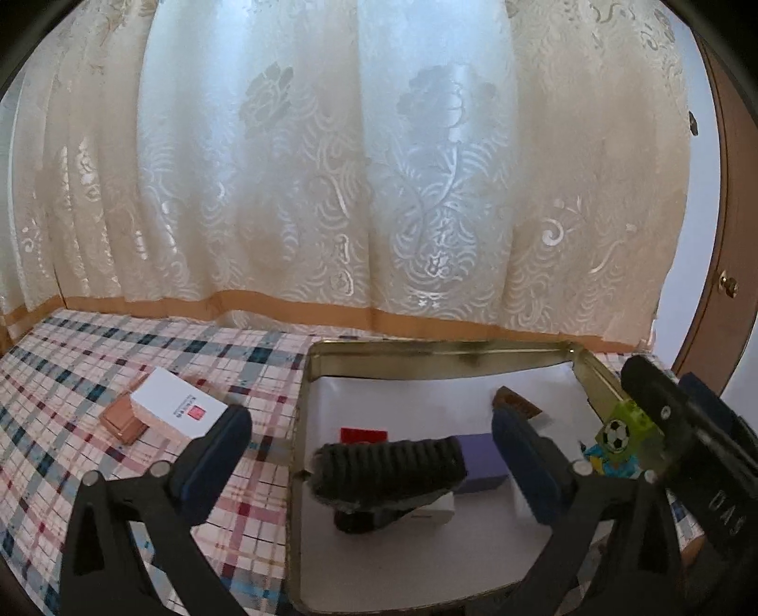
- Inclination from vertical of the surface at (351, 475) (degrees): 61
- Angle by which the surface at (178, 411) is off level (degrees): 14
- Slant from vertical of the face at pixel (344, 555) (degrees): 87
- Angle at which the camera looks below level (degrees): 27
